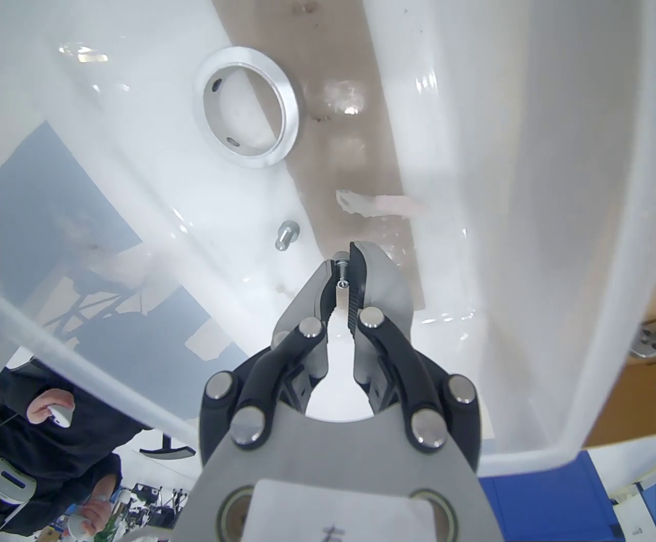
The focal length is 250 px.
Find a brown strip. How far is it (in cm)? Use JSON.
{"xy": [322, 44], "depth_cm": 10.3}
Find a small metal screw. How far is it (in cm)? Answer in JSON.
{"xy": [342, 256], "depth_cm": 12.9}
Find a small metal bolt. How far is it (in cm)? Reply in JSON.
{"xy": [288, 232], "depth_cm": 15.4}
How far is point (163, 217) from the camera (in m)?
0.158
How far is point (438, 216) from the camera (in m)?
0.148
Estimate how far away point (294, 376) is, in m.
0.078
